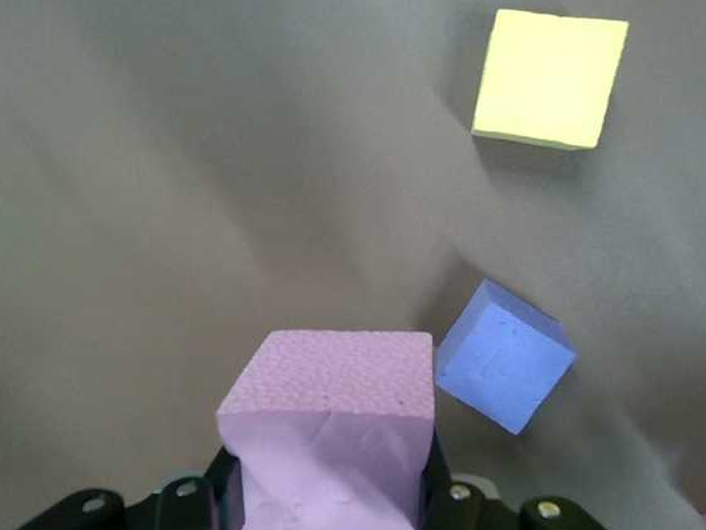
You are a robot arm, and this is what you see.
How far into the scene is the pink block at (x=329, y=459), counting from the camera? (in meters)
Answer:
roughly 0.127 m
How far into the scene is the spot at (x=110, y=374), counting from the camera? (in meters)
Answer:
roughly 0.414 m
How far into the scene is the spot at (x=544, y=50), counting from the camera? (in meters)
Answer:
roughly 0.240 m
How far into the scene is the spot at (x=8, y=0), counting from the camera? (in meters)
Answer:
roughly 0.364 m
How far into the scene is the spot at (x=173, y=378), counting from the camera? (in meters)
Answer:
roughly 0.401 m
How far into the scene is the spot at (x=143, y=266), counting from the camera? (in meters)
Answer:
roughly 0.385 m
